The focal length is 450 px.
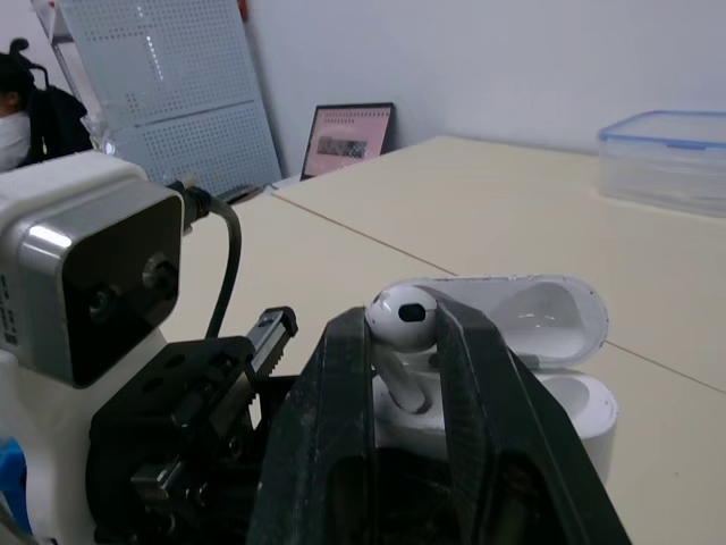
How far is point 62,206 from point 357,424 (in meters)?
0.075

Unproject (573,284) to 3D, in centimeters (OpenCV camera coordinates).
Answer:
(4.7, 0.2, 9.9)

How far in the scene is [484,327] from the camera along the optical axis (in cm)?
8.0

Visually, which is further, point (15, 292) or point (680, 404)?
point (680, 404)

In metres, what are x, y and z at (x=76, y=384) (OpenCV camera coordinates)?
(-0.061, 0.023, 0.092)

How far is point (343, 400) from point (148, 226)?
66 millimetres

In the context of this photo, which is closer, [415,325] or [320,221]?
[415,325]

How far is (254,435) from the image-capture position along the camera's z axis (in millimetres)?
130

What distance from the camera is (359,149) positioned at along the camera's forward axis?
1.034m

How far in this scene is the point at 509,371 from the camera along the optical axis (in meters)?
0.070

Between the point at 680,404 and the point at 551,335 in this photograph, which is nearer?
the point at 551,335

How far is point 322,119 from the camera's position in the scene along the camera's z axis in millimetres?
1123

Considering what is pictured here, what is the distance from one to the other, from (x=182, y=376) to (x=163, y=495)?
0.095 feet

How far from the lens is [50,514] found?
102mm

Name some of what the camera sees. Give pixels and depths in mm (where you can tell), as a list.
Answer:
- white earbud (404, 317): 91 mm
- case (572, 403)

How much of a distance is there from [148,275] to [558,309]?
3.81 inches

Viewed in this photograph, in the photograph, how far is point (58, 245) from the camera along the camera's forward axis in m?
0.082

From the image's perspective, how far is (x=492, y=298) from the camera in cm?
10.4
